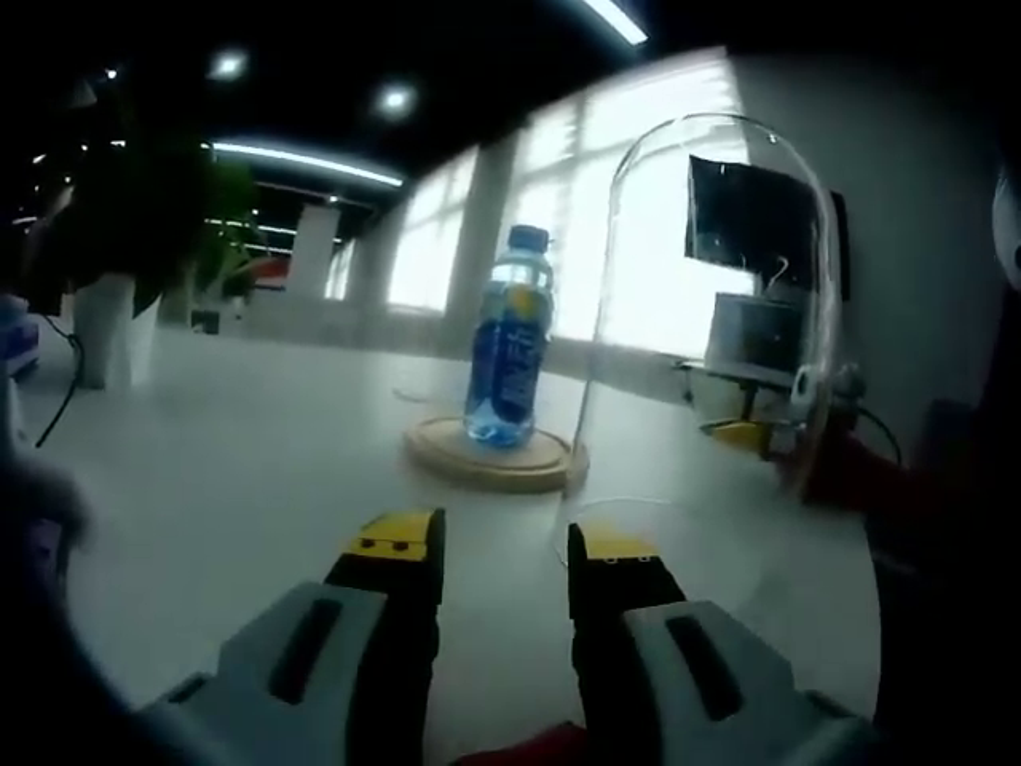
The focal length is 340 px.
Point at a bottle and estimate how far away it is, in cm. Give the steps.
Position in the image: (512, 335)
Opposite edges: (477, 330), (548, 342)
Apparent span = √((548 - 477)² + (342 - 330)²) = 72 px
Physical span ≈ 6.5 cm
Distance = focal length × physical span / apparent span = 340 × 6.5 / 72 = 30.7 cm
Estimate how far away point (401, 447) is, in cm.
31.1
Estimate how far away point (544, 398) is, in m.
0.76
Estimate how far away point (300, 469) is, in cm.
21.0
